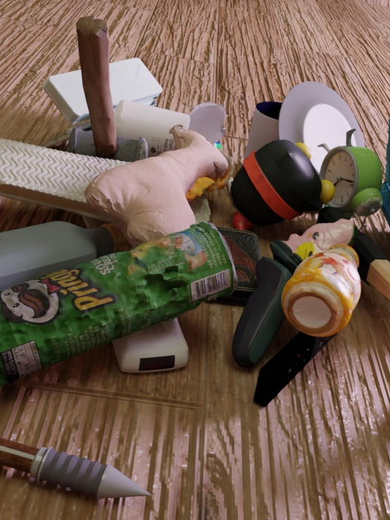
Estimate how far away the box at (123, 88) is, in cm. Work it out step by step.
Edges: (55, 106), (157, 81)
Actual span ≈ 14.8 cm
Apparent span = √((157 − 55)² + (106 − 81)²) = 105 px
Focal length ≈ 660 px
Depth = focal length × actual span ÷ apparent span = 660 × 14.8 ÷ 105 = 93.0 cm
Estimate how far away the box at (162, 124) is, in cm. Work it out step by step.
Edges: (115, 127), (224, 129)
Actual span ≈ 15.0 cm
Apparent span = √((224 − 115)² + (129 − 127)²) = 109 px
Depth = focal length × actual span ÷ apparent span = 660 × 15.0 ÷ 109 = 90.8 cm
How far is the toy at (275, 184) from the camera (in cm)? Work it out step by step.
Edges: (230, 187), (334, 187)
Actual span ≈ 12.5 cm
Apparent span = 334 − 230 = 104 px
Depth = focal length × actual span ÷ apparent span = 660 × 12.5 ÷ 104 = 79.3 cm
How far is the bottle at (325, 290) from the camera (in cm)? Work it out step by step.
Edges: (331, 246), (331, 335)
Actual span ≈ 8.2 cm
Apparent span = 335 − 246 = 89 px
Depth = focal length × actual span ÷ apparent span = 660 × 8.2 ÷ 89 = 60.8 cm
